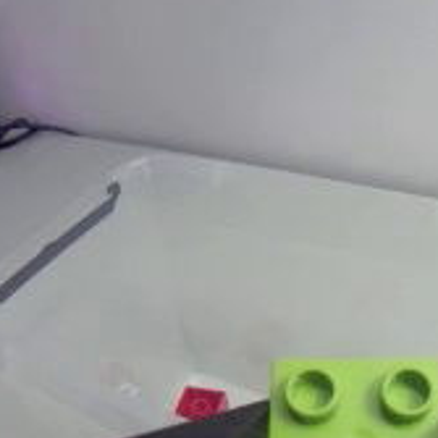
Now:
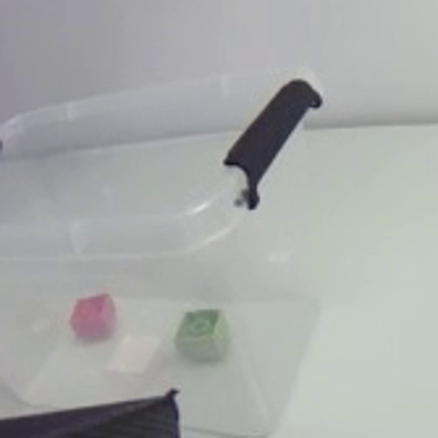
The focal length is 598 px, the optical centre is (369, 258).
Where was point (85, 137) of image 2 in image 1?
[230, 209]
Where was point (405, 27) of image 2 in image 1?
out of view
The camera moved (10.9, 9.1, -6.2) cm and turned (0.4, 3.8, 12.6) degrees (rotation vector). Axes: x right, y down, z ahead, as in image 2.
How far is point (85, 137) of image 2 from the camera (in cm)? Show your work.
Same point in image 1: (230, 209)
Lens distortion: too large to triangulate
Estimated depth ≈ 43.3 cm
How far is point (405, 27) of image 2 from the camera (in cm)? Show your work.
Same point in image 1: out of view, so can't triangulate
Estimated depth ≈ 65.5 cm
